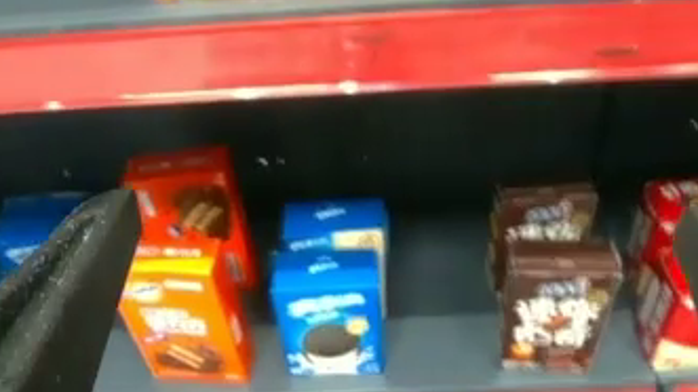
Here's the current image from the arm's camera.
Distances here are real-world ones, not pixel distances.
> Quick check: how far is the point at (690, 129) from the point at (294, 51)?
55.7 centimetres
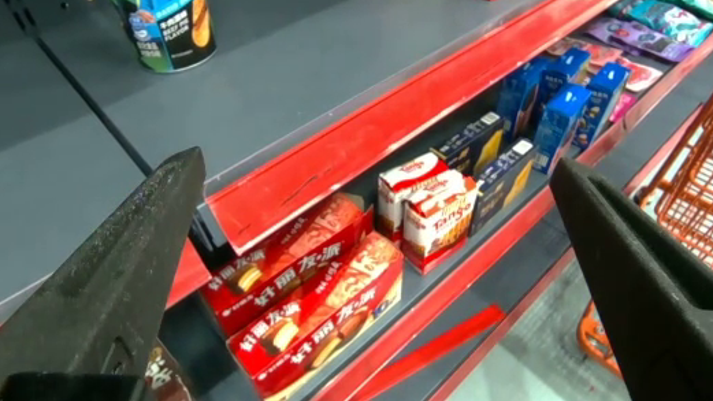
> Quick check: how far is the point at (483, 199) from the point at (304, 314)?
31.6 centimetres
